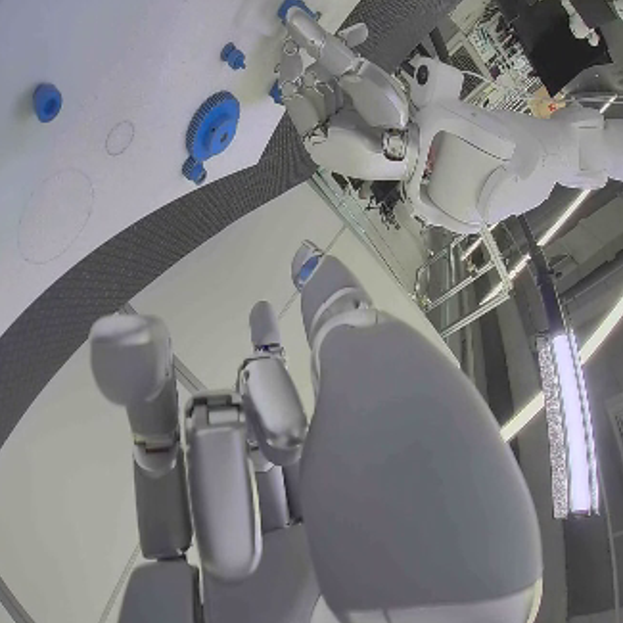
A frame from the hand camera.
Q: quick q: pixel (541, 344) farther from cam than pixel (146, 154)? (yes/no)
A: Yes.
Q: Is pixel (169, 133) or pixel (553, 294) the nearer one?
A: Pixel (169, 133) is closer to the camera.
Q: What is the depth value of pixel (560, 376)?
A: 44.9cm.
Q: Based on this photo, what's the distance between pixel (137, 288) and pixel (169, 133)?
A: Close to 22.8cm.
